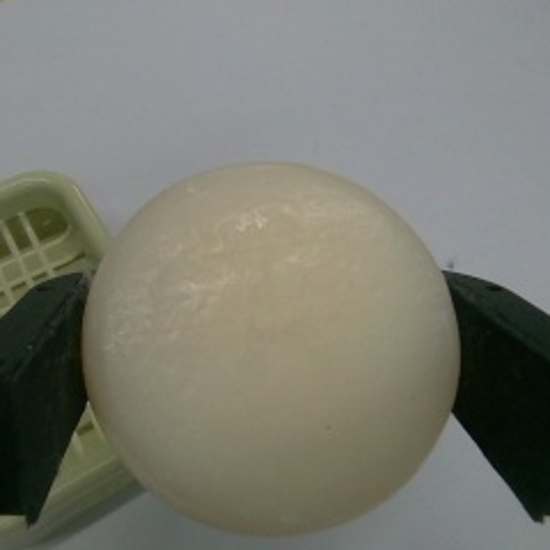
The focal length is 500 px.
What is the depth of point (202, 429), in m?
0.07
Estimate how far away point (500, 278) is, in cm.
22.1
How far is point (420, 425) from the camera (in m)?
0.08
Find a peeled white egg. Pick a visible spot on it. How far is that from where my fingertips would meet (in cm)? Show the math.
Where the fingertips would meet: at (251, 308), depth ≈ 11.4 cm
Peeled white egg: at (271, 328), depth ≈ 7.6 cm
Forward = object depth - fingertip depth = 7.6 - 11.4 = -3.8 cm
Right of the fingertips ≈ 0.0 cm
Down from the fingertips ≈ 0.1 cm
Straight-line distance = √(forward² + right² + down²) = √((-3.8)² + 0.0² + 0.1²) = 3.8 cm
